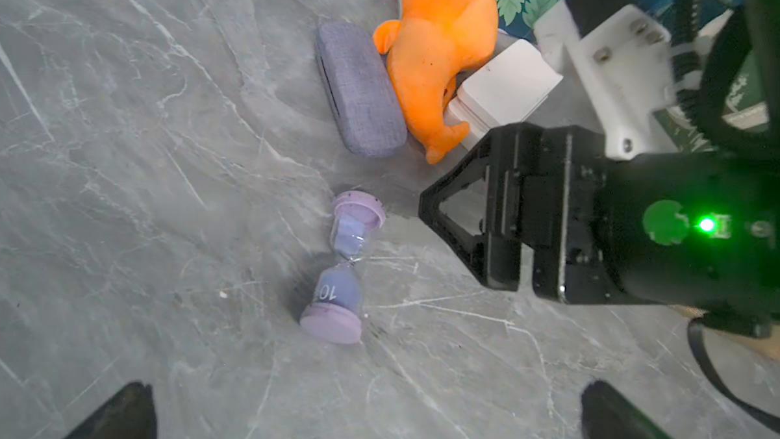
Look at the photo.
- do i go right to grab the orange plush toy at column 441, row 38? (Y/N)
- Y.
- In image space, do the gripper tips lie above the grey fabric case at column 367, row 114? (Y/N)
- N.
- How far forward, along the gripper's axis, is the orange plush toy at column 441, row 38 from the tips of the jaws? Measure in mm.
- 382 millimetres.
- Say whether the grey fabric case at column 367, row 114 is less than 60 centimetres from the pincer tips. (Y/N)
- Y.
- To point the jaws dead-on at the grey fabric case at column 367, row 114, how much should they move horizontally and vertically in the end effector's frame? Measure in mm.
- 7 millimetres left and 61 millimetres down.
